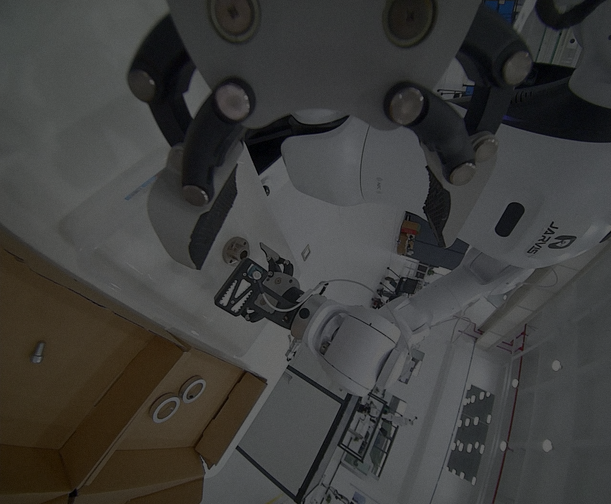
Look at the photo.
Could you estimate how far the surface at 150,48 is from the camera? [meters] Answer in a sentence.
The surface at 150,48 lies at roughly 0.05 m from the camera.
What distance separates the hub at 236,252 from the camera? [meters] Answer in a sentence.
The estimated depth of the hub at 236,252 from the camera is 0.41 m.
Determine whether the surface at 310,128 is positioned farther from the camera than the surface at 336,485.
Nope
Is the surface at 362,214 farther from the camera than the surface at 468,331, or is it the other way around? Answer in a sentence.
Of the surface at 362,214 and the surface at 468,331, the one farther from the camera is the surface at 468,331.
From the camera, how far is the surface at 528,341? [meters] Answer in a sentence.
In this image, the depth of the surface at 528,341 is roughly 5.19 m.
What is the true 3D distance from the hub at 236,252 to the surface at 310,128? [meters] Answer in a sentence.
The Euclidean distance from the hub at 236,252 to the surface at 310,128 measures 0.29 m.
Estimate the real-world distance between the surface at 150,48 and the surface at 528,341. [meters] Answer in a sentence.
A string stretched from the surface at 150,48 to the surface at 528,341 would measure 7.40 m.
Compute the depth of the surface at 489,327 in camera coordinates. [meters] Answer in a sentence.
The camera sees the surface at 489,327 at a depth of 5.60 m.
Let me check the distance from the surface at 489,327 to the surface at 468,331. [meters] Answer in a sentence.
The vector from the surface at 489,327 to the surface at 468,331 has a length of 0.48 m.
